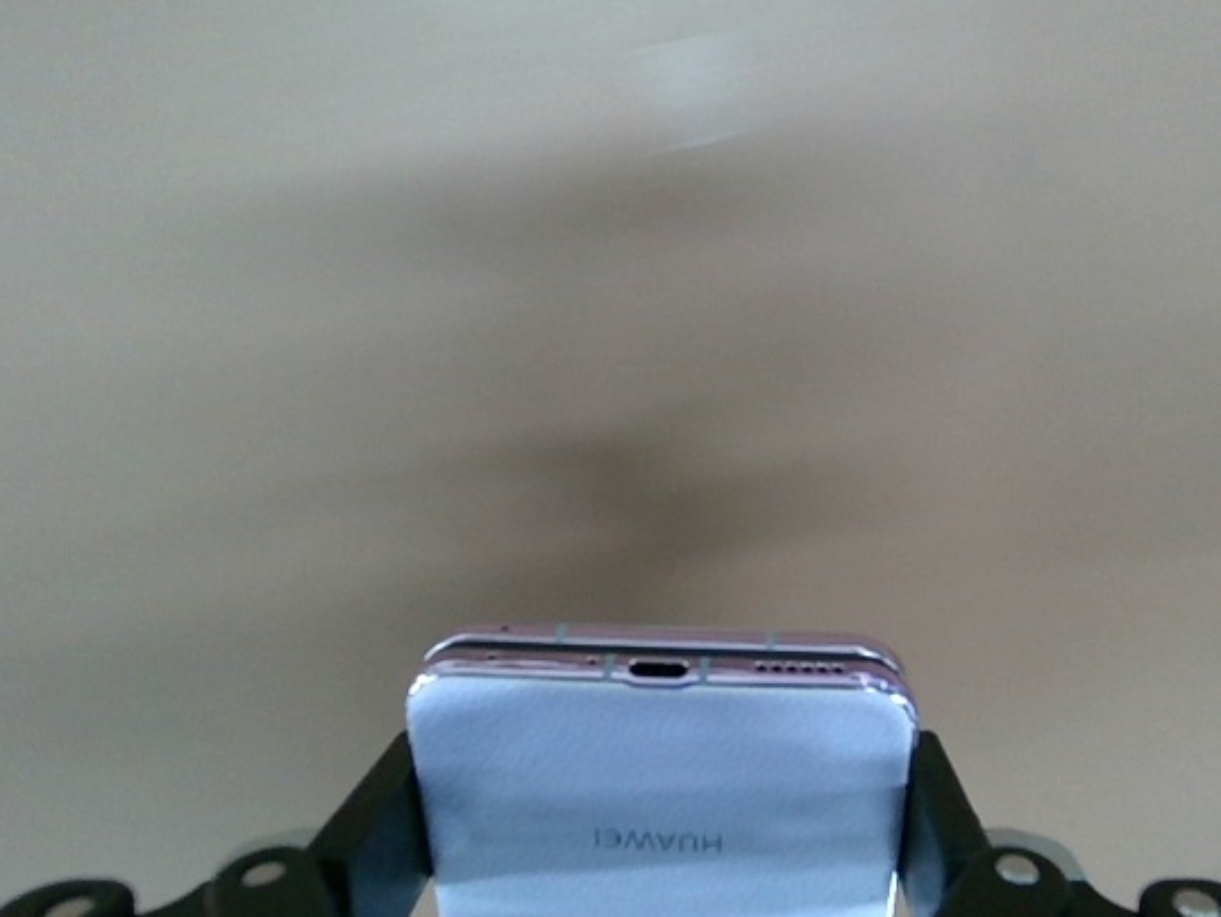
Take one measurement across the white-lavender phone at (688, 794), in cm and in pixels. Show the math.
Actual span: about 7.3 cm
Endpoints: (423, 794), (904, 794)
Span in pixels = 904 - 423 = 481 px
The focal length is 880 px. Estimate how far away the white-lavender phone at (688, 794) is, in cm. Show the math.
Depth = focal length * actual span / span in pixels = 880 * 7.3 / 481 = 13.4 cm
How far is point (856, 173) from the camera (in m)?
0.275
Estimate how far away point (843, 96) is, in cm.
26.6
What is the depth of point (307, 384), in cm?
28.3
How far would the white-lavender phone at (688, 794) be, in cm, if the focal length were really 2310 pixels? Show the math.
Depth = focal length * actual span / span in pixels = 2310 * 7.3 / 481 = 35.1 cm
